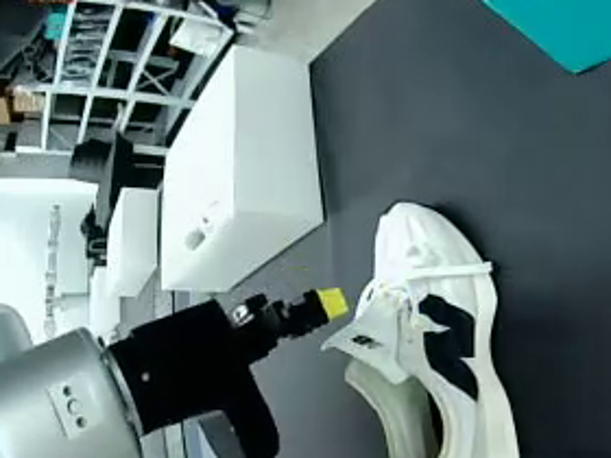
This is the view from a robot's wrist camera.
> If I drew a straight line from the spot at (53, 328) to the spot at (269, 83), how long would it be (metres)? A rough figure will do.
3.70
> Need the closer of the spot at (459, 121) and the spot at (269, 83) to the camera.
spot at (459, 121)
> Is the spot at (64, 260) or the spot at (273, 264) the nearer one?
spot at (273, 264)
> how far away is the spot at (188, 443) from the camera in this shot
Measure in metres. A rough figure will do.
1.18
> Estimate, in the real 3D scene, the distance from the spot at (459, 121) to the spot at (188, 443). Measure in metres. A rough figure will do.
1.13
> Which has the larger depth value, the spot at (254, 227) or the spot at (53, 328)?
spot at (53, 328)
